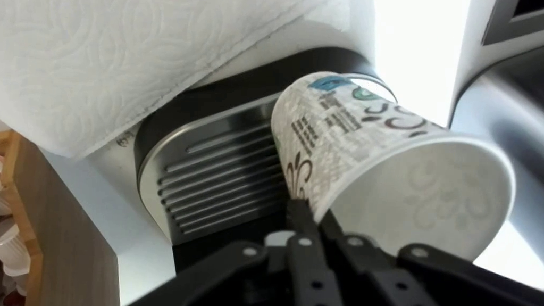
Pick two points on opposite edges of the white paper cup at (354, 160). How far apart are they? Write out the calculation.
Real span ≈ 12.1 cm
Opposite edges: (271, 122), (500, 226)
Span in pixels = sqrt((500 - 271)^2 + (226 - 122)^2) = 252 px
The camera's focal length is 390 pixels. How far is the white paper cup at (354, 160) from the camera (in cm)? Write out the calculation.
Distance from the camera = focal length * real span / span in pixels = 390 * 12.1 / 252 = 18.7 cm
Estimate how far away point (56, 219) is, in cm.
27.3
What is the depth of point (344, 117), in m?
0.166
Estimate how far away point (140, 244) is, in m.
0.387
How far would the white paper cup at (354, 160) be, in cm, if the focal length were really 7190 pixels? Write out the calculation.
Distance from the camera = focal length * real span / span in pixels = 7190 * 12.1 / 252 = 345.2 cm
